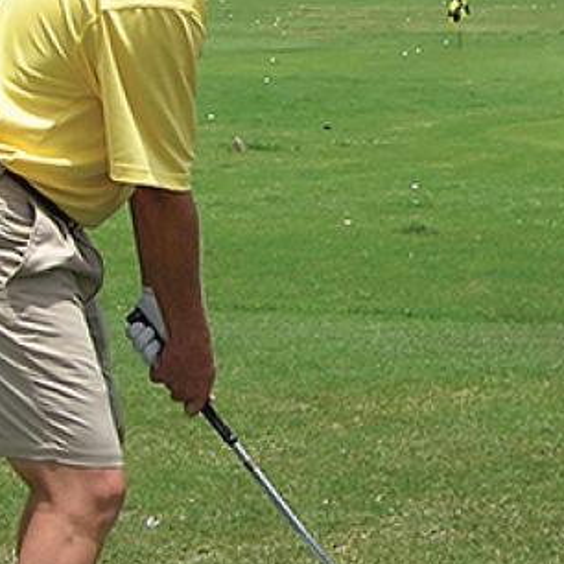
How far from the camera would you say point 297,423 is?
7.23 m

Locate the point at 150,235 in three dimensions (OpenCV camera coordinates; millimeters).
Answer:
(-261, -93, 3746)

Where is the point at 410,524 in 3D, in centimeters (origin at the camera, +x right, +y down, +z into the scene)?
(41, 77, 592)

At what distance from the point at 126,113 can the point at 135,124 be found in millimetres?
28

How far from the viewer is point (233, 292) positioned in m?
10.8

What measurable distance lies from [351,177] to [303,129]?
4.00 meters

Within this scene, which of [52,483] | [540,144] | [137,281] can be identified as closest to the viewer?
[52,483]

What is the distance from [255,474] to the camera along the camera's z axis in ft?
13.6

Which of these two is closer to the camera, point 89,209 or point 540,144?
point 89,209

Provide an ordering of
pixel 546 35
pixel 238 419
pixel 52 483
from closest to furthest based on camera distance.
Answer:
pixel 52 483 < pixel 238 419 < pixel 546 35

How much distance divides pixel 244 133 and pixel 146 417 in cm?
1236

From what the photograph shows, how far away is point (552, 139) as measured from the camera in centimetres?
1855

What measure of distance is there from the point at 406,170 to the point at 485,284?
5777 millimetres

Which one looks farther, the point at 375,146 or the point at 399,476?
the point at 375,146

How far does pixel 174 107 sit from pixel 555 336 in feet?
18.9

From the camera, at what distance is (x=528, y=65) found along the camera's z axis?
87.4ft

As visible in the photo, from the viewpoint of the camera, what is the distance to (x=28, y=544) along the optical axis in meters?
3.83

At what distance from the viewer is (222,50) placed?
1139 inches

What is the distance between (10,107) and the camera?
149 inches

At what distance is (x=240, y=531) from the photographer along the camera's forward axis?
5.88 metres

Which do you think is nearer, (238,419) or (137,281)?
(238,419)

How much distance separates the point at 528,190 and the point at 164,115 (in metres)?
11.5

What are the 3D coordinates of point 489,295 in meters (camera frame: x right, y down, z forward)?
(1.17, 0.08, 10.50)
